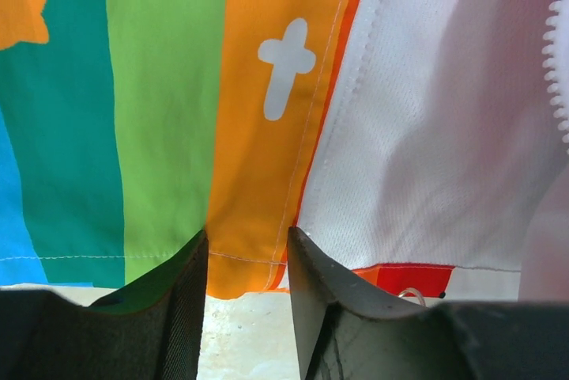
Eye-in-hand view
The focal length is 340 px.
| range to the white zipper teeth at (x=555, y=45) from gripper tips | 12.7 cm |
